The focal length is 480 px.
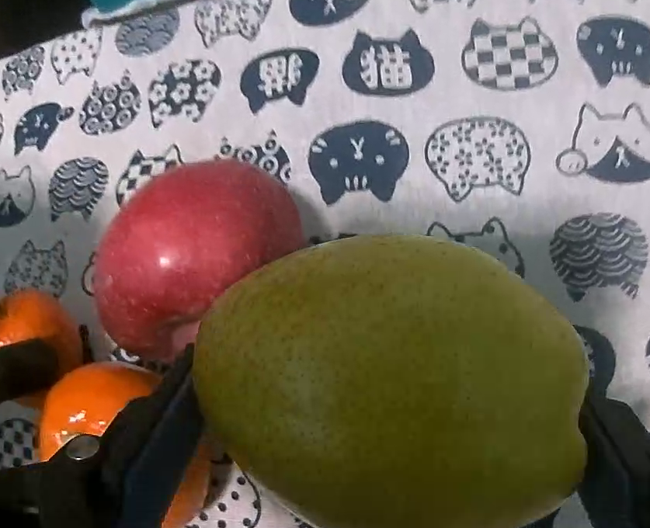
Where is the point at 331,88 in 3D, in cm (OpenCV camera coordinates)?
(0.2, -7.5, 19.8)

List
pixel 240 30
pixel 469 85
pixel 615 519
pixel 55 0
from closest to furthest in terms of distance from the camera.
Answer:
pixel 615 519 < pixel 469 85 < pixel 240 30 < pixel 55 0

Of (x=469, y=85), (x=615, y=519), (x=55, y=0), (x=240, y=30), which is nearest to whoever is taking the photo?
(x=615, y=519)

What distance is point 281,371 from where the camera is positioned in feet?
0.258

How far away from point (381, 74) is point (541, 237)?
3.74 inches

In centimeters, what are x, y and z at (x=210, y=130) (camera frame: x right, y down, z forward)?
(-5.4, -6.0, 21.2)

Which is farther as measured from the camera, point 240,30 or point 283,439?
point 240,30

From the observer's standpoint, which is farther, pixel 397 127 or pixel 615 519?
pixel 397 127

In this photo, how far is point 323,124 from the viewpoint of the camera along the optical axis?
0.648ft

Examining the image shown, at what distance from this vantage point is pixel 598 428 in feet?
0.245

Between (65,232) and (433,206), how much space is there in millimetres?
177

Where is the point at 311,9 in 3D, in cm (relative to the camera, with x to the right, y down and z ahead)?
(-0.9, -11.9, 20.4)

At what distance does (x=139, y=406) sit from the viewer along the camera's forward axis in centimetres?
8.9

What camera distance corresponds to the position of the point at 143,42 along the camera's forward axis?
0.735 ft

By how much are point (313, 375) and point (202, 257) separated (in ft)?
0.238

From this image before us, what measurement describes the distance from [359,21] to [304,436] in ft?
0.603

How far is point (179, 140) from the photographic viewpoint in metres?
0.213

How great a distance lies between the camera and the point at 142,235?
135 mm

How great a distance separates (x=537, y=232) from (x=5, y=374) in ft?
0.654

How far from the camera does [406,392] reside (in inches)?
2.73

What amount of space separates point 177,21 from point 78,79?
70mm

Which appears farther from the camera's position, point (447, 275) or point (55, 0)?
point (55, 0)

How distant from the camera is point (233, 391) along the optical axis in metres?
0.085
